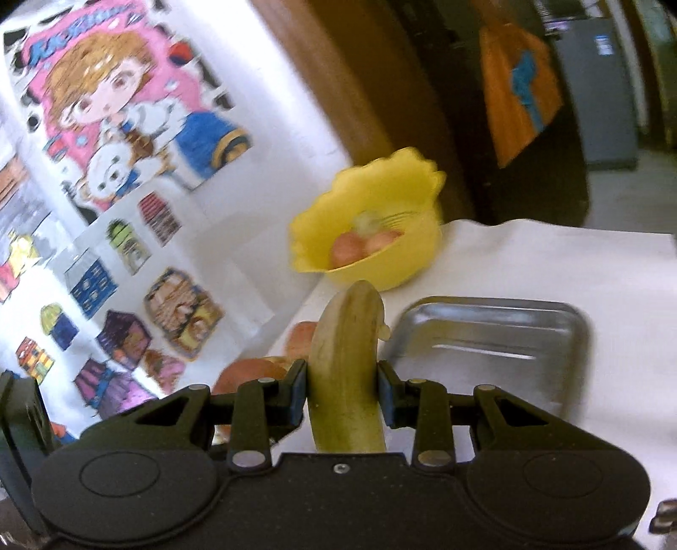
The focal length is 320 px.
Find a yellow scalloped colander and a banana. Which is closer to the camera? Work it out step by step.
Yellow scalloped colander: at (400, 188), depth ≈ 42.8 cm
Banana: at (342, 361), depth ≈ 11.7 cm
Compare the depths: 11.7 < 42.8
Answer: banana
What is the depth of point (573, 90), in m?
0.879
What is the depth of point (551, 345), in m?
0.236
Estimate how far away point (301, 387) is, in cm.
11.5
